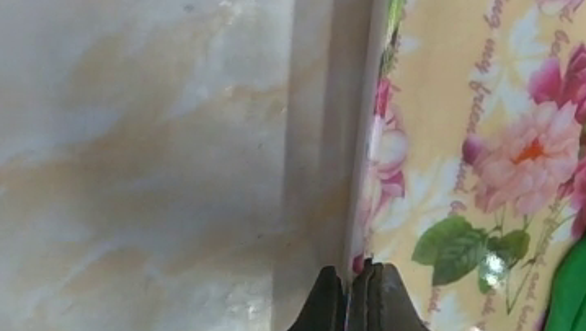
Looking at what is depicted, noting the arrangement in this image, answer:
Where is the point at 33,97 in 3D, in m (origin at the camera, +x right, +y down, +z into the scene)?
(-0.038, -0.010, 0.109)

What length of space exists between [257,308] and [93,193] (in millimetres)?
47

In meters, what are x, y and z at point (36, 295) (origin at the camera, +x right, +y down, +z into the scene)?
(-0.043, 0.022, 0.124)

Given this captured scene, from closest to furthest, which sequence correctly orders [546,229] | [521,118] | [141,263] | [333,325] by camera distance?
1. [333,325]
2. [141,263]
3. [521,118]
4. [546,229]

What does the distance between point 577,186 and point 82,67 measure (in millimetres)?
124

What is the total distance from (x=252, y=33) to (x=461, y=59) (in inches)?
1.75

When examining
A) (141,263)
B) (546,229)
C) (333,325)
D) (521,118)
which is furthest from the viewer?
(546,229)

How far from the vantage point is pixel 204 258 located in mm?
137

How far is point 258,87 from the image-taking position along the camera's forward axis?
124mm

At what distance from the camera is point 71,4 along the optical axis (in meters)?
0.105

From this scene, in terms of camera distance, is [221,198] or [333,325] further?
[221,198]

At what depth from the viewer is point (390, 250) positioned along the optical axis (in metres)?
0.155

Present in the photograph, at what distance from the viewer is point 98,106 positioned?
114 millimetres

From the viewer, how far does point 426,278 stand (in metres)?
0.164

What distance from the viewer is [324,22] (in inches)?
4.88

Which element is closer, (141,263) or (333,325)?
(333,325)

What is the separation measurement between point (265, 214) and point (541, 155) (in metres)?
0.069

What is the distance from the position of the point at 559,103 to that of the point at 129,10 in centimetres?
9.9

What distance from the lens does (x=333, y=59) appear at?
0.128 meters

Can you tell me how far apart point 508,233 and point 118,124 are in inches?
3.96

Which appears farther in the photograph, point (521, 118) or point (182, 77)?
point (521, 118)

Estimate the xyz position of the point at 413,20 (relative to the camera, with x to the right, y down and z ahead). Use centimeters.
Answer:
(2.2, -2.7, 12.9)

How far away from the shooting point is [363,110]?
136mm
